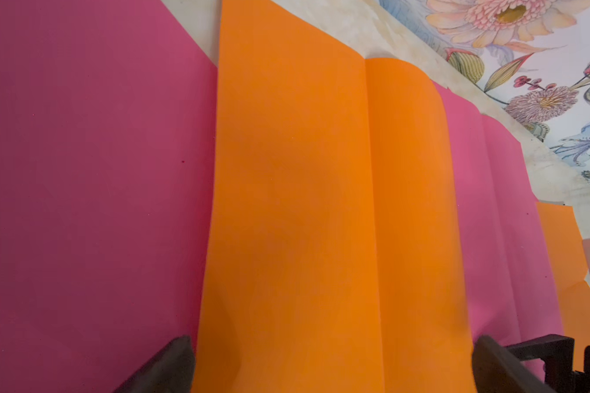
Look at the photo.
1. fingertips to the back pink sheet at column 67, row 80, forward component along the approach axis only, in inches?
About 1.7 inches.
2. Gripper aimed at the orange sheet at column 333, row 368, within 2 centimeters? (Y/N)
N
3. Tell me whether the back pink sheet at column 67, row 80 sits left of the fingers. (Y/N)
Y
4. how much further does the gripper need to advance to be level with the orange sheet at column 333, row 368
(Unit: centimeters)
2.3 centimeters more.
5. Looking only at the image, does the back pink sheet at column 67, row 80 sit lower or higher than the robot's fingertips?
The back pink sheet at column 67, row 80 is higher in the image.
